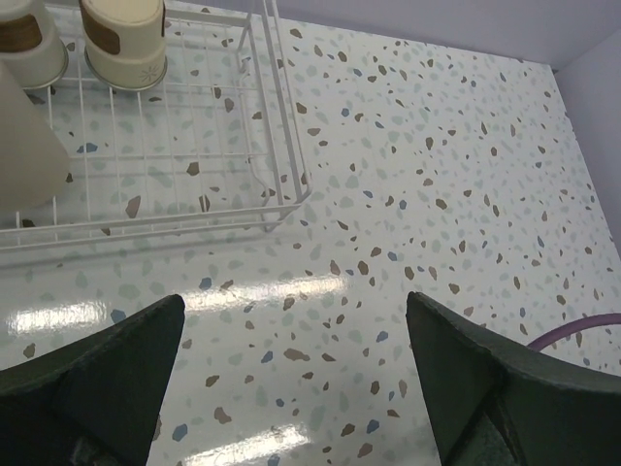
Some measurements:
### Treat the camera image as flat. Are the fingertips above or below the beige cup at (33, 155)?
below

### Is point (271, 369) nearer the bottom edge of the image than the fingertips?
yes

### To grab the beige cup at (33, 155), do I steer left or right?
left

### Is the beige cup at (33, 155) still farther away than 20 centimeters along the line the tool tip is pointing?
no

